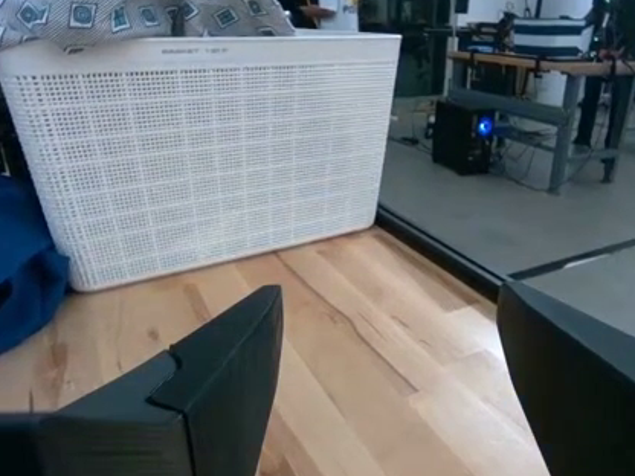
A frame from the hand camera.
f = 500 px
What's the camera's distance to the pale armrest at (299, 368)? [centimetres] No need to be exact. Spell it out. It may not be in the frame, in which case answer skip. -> skip
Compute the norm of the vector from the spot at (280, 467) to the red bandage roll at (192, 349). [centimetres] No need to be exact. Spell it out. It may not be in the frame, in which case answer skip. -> skip
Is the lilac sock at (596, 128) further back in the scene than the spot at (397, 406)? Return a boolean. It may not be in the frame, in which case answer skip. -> skip
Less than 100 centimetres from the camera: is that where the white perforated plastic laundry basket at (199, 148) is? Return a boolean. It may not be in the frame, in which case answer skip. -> True
